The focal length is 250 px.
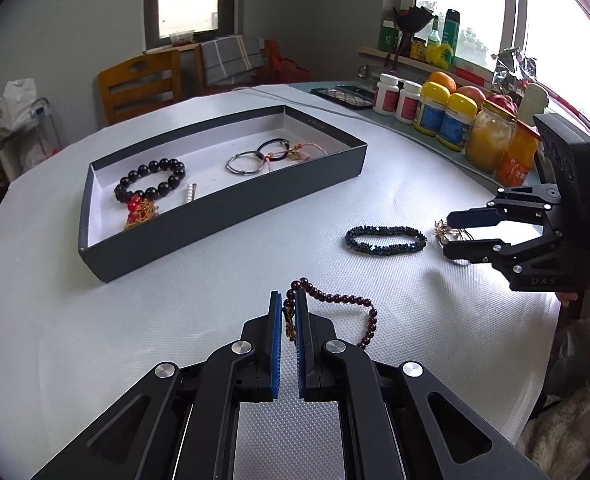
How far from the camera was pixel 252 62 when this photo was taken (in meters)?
0.973

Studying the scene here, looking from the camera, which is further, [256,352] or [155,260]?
[155,260]

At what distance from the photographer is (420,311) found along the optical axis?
6.45 inches

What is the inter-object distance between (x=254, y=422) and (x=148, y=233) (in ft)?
0.479

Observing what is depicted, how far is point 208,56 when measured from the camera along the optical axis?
0.869 m

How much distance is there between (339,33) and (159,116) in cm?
100.4

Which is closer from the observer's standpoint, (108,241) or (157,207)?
(108,241)

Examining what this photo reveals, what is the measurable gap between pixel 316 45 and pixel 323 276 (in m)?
1.333

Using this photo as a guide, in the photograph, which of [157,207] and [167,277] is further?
[157,207]

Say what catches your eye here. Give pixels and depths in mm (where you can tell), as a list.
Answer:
- dark red bead bracelet (346, 299)
- dark jewelry tray (224, 209): 195 mm
- black bead bracelet (152, 179)

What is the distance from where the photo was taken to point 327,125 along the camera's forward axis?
0.293 m

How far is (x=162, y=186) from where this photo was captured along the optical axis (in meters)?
0.227

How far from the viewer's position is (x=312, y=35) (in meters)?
0.983

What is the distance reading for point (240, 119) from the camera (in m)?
0.319

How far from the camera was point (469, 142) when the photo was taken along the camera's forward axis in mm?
352

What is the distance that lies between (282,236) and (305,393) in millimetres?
152

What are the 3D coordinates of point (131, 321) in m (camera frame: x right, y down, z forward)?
(-0.116, 0.059, 0.143)

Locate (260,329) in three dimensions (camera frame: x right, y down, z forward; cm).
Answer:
(-1.3, 3.5, 9.2)
